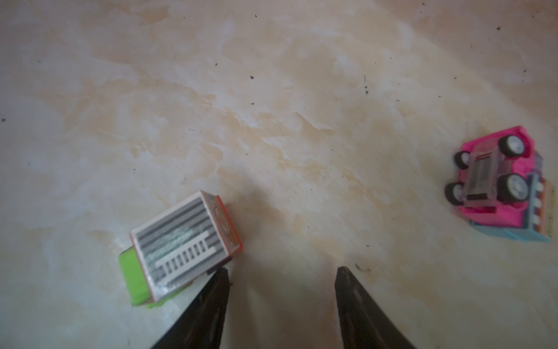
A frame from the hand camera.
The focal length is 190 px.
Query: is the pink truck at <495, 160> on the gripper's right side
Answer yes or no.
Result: yes
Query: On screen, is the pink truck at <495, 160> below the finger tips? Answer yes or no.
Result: no
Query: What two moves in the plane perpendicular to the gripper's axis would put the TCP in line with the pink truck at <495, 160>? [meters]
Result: 0.114 to the right, 0.045 up
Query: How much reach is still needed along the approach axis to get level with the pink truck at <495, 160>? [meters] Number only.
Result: 0.033
